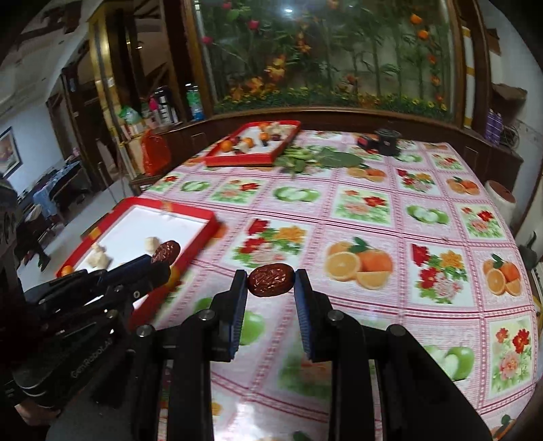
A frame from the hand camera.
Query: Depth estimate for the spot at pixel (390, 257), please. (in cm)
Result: That's 20.4 cm.
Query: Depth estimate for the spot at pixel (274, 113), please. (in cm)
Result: Depth: 105.8 cm.
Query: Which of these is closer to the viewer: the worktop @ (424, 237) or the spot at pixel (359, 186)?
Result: Should be the worktop @ (424, 237).
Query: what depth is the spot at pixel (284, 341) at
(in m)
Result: I'd say 0.157 m.
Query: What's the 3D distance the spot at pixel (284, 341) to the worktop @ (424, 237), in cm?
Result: Looks like 20.9 cm.
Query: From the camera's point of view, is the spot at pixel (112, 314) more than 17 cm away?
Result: no
